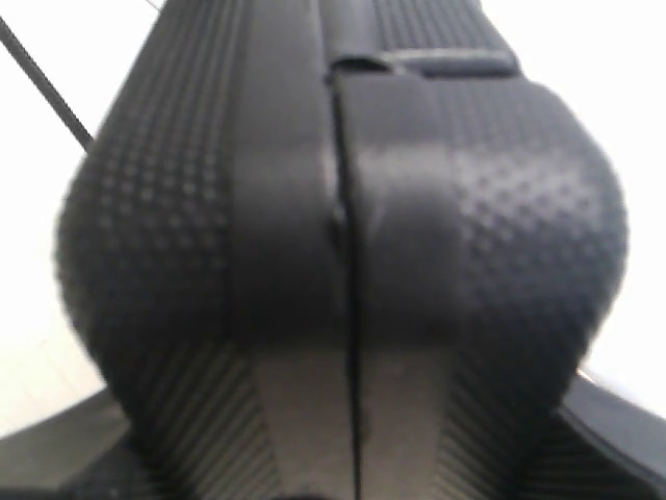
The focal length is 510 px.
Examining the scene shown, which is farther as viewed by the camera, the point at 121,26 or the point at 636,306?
the point at 121,26

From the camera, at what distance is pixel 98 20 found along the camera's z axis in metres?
0.458

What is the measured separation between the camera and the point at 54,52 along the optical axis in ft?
1.272

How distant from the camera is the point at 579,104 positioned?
13.54 inches

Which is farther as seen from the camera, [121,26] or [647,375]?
[121,26]

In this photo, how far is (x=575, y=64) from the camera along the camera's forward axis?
339 millimetres

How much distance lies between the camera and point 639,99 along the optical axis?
0.323m

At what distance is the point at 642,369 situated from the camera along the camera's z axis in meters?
0.372

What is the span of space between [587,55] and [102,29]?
38.5cm

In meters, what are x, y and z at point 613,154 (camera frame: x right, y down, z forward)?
(0.185, -0.049, 0.340)

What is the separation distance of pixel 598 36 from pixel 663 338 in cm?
20.7

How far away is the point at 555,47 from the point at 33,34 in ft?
1.239

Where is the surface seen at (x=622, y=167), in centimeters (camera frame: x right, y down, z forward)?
(19.0, -4.1, 33.9)

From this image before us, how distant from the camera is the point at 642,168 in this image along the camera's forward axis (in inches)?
13.06

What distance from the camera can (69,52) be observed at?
0.396 meters

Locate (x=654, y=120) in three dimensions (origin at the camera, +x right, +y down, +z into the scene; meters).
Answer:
(0.199, -0.068, 0.321)

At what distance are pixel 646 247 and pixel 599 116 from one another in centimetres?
9.3

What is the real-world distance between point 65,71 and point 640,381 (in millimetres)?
474

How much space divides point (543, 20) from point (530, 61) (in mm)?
27

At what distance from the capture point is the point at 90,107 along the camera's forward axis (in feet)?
1.169
